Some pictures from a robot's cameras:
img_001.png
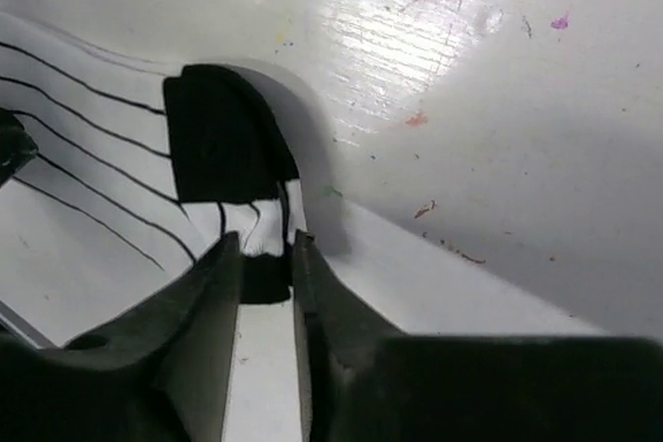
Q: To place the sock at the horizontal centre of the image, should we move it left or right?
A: right
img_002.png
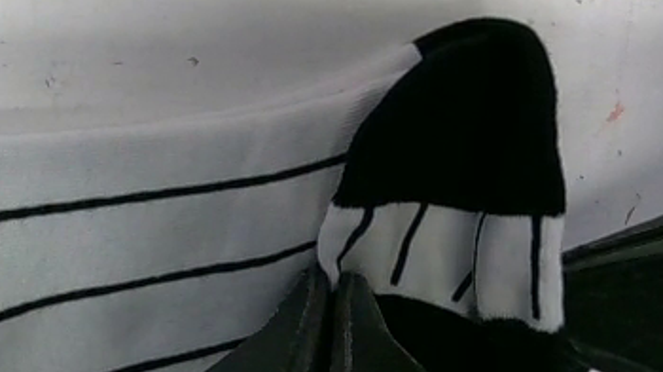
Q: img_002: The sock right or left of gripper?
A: right
